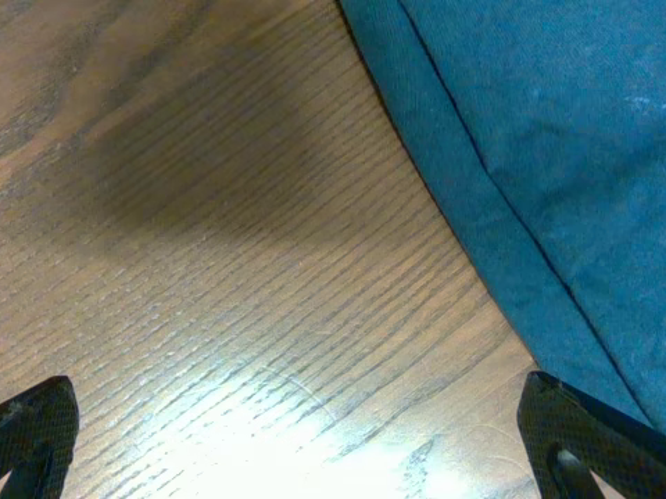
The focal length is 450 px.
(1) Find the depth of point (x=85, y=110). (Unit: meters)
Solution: 0.167 meters.
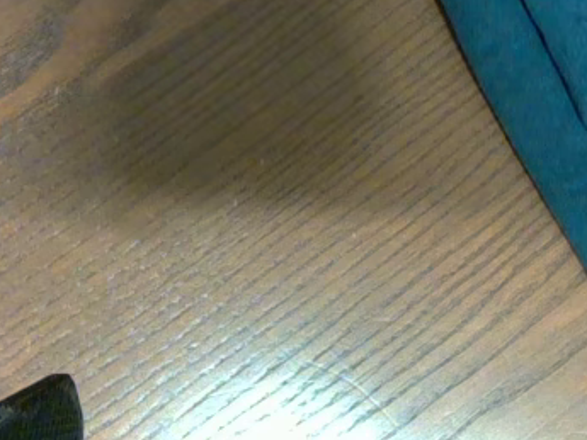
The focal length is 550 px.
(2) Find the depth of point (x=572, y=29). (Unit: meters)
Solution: 0.170 meters.
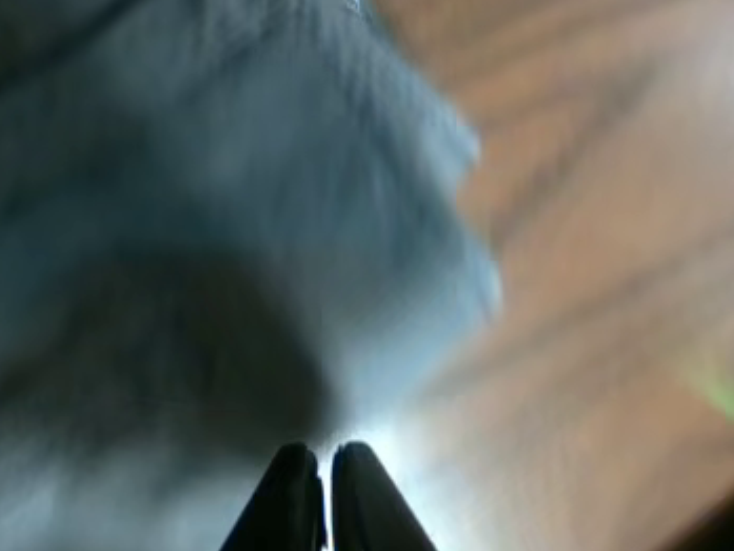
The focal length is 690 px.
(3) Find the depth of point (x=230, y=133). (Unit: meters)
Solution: 0.138 meters.
